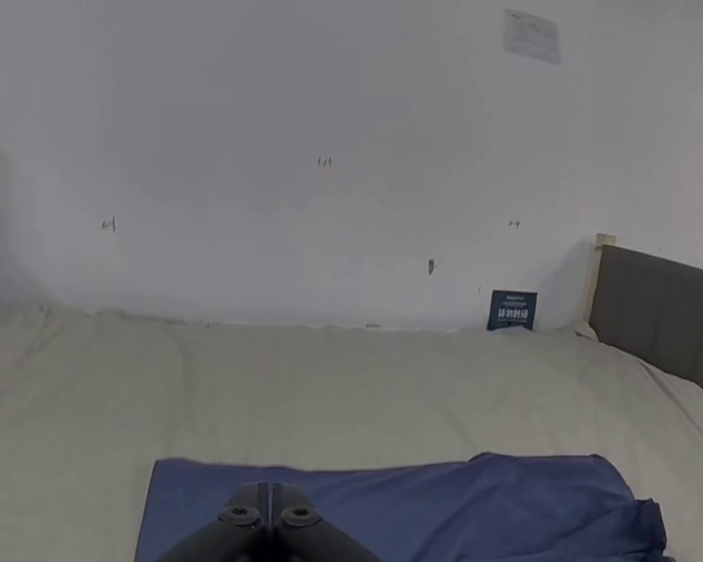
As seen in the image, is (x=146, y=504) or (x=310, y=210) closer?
(x=146, y=504)

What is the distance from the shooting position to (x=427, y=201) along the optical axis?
119.9 centimetres

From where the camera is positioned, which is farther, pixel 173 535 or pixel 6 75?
pixel 6 75

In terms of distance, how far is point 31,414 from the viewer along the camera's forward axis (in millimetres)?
475

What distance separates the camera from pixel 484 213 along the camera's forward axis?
4.046ft

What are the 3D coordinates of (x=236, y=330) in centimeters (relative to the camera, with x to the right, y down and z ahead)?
(-29.2, 12.6, 100.2)

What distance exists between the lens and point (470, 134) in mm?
1177

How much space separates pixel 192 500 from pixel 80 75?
123.8 centimetres

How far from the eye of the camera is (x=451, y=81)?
1136 millimetres

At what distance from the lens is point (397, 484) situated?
18.90 inches

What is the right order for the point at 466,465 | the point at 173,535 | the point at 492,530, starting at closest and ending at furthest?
the point at 173,535, the point at 492,530, the point at 466,465

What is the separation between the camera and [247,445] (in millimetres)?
519

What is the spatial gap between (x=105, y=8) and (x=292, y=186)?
0.842m

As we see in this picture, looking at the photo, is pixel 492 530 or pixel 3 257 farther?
pixel 3 257

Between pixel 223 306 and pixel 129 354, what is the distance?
427 mm

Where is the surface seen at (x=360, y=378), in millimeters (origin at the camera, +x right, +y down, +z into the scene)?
(21, 194, 794)

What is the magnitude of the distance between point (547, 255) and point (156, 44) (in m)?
1.400

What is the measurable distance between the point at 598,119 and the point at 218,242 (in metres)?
1.369

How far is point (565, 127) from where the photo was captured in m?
1.218

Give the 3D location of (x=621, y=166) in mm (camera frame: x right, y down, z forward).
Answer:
(1012, -424, 1278)

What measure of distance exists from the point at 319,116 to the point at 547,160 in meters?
0.753

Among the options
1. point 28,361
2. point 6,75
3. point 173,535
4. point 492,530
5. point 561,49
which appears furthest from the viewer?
point 561,49

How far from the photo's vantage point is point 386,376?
819 millimetres
